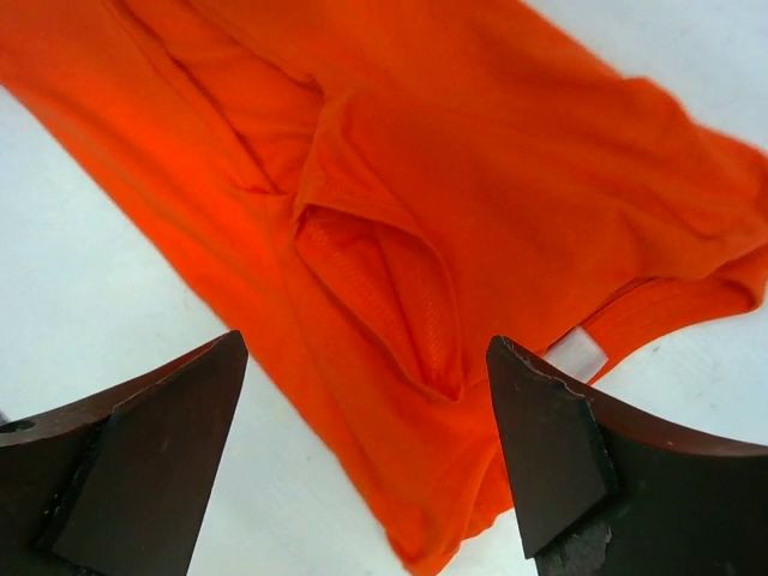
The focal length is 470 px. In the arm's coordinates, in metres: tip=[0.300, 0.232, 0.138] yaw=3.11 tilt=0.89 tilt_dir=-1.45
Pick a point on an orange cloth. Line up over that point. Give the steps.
Orange cloth: at (396, 183)
Going straight down, the gripper lands at: (409, 324)
Offset right in the picture ≈ -0.007 m
Offset up in the picture ≈ 0.076 m
Picture right, in the arm's axes = (cos(yaw), sin(yaw)) = (cos(3.11), sin(3.11)) = (-1.000, 0.032)
Picture up, in the arm's axes = (-sin(yaw), cos(yaw)) = (-0.032, -1.000)
Move = offset right * picture right + offset up * picture up = -0.007 * (-1.000, 0.032) + 0.076 * (-0.032, -1.000) = (0.005, -0.076) m
Goal = tip + move = (0.300, 0.232) + (0.005, -0.076) = (0.305, 0.156) m
Length of the move = sqrt(0.005^2 + (-0.076)^2) = 0.076 m
Lined up before moving (within 0.02 m)? 0.076 >= 0.02, so no
